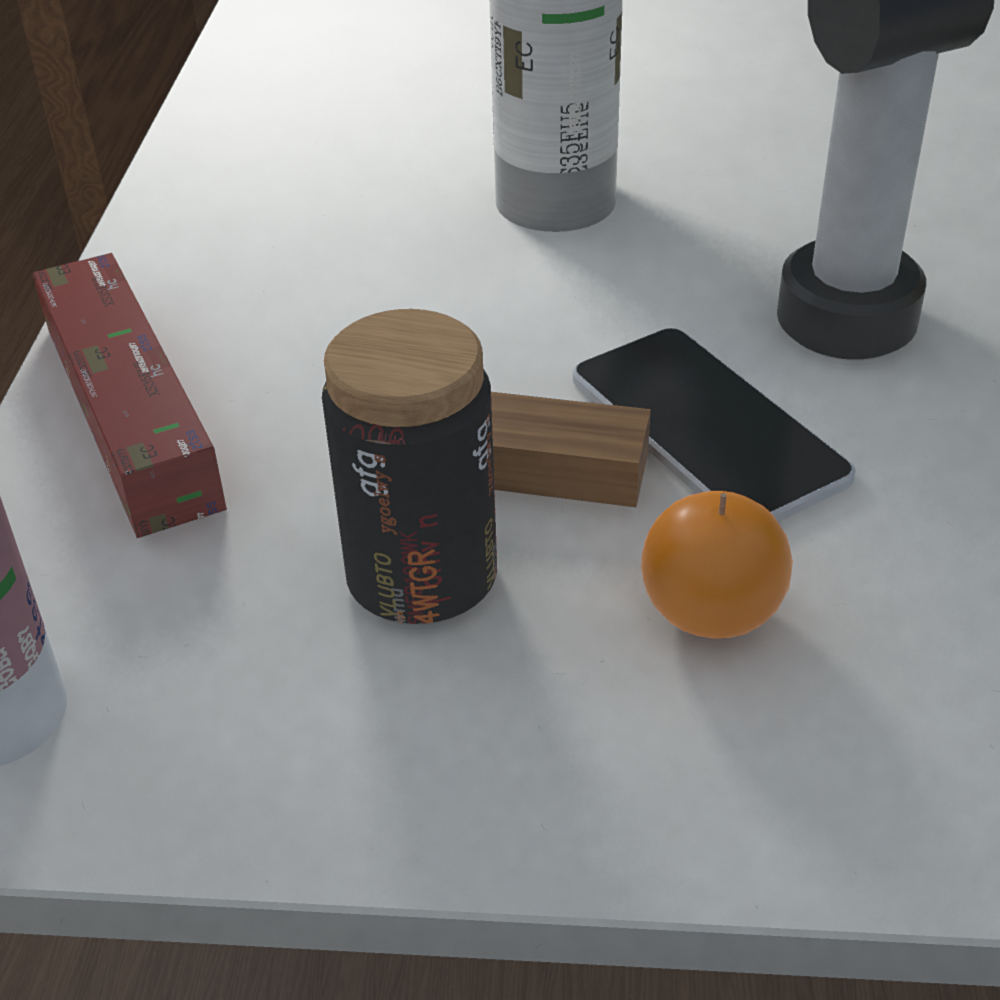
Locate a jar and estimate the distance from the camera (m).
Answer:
(412, 464), 0.567 m

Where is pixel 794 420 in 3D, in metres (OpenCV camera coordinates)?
(0.148, -0.040, 0.722)

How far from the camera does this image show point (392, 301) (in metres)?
0.826

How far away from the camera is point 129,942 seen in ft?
4.477

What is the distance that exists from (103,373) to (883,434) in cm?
39.1

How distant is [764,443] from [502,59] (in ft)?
0.924

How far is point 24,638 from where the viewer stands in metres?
0.559

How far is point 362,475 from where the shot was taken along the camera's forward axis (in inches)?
22.70

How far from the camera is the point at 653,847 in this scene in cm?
54.5

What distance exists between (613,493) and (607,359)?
0.107 m

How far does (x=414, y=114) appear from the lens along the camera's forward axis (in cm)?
99.8

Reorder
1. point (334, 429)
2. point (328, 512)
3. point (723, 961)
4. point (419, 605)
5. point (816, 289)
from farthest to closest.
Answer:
point (816, 289)
point (328, 512)
point (419, 605)
point (334, 429)
point (723, 961)

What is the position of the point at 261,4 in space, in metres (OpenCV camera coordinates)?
(-0.190, -0.395, 1.146)

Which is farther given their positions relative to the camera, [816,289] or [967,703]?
[816,289]

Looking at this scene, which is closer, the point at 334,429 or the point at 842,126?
the point at 334,429

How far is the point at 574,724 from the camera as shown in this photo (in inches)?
23.26

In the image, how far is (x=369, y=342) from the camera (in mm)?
577

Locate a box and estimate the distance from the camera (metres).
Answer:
(130, 396), 0.698 metres

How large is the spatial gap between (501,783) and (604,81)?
0.440 meters
